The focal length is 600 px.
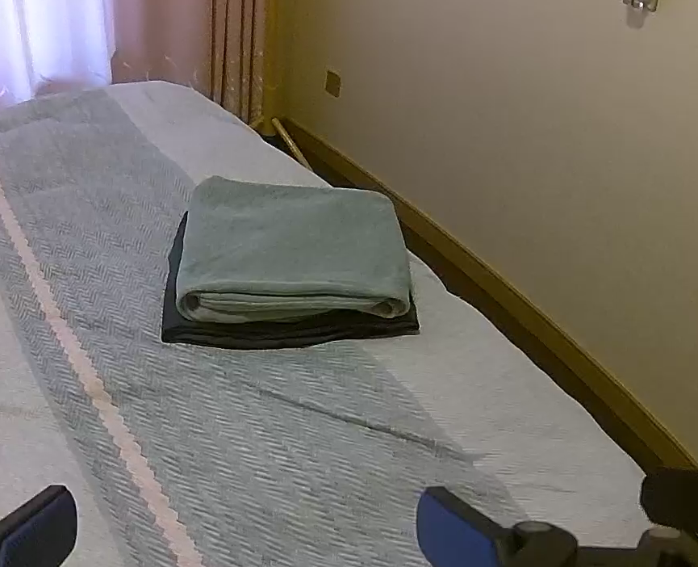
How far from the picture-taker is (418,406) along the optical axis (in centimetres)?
66.7

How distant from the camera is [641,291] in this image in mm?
1555

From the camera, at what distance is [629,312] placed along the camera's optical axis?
1610 millimetres

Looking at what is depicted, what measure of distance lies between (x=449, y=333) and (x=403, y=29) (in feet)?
4.880

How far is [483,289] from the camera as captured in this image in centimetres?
208.3

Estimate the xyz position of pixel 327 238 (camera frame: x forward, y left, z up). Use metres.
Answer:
(0.832, 0.029, 0.062)

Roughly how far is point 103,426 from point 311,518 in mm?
245

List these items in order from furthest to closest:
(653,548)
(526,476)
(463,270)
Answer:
(463,270) → (526,476) → (653,548)

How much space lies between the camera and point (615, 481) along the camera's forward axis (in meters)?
0.612

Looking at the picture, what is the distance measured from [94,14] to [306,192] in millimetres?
1441

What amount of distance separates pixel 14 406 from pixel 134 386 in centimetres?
14.4

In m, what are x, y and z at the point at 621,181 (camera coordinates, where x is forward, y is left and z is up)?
(1.502, -0.744, 0.293)

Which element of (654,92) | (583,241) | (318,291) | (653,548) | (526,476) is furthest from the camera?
(583,241)

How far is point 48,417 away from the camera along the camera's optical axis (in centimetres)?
58.6

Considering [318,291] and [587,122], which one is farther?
[587,122]

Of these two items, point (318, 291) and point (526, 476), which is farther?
point (318, 291)

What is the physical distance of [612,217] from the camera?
1567 mm

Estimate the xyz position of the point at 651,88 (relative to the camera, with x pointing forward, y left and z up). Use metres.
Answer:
(1.327, -0.772, 0.507)

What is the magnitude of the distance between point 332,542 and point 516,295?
1567mm

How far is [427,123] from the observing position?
2.025 m

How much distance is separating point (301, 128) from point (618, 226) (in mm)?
1529

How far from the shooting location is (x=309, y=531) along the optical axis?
1.709 ft

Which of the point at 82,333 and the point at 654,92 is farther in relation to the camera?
the point at 654,92
